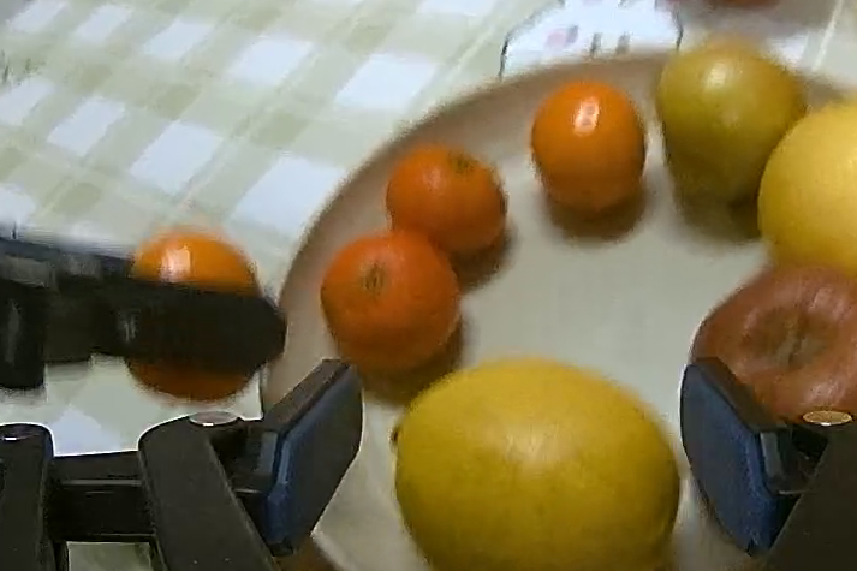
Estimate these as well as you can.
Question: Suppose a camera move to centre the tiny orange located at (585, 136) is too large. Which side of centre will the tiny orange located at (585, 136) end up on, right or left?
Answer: left

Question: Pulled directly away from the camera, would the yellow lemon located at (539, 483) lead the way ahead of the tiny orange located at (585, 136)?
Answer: no

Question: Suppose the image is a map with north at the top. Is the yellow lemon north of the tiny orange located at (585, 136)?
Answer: no

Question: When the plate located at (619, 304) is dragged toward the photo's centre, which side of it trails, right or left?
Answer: right

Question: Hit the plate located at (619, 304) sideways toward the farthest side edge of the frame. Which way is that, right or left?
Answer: left

